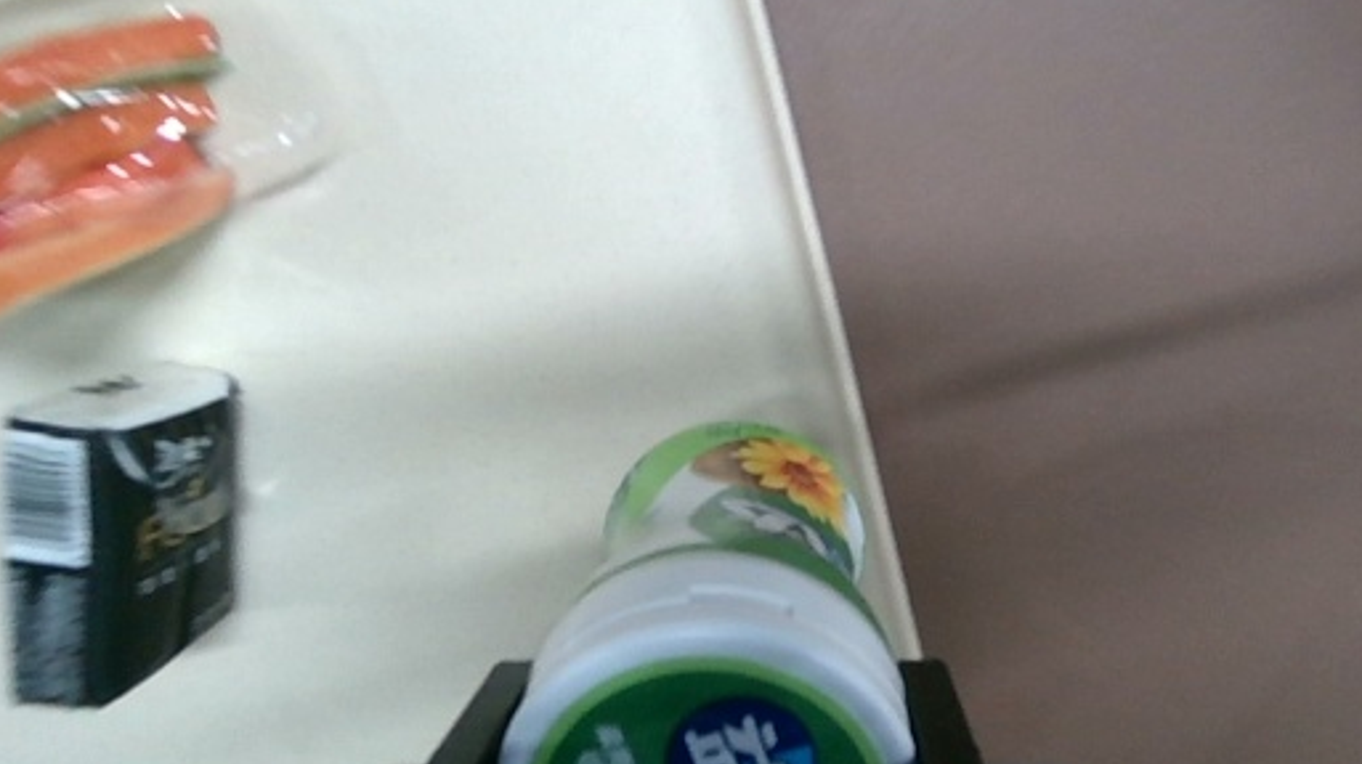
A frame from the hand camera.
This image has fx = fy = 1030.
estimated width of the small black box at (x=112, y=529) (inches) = 2.3
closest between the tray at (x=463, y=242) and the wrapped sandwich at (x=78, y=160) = wrapped sandwich
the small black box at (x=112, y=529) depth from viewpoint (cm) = 24.0
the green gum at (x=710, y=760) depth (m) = 0.124
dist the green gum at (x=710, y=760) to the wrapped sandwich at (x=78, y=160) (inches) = 8.0
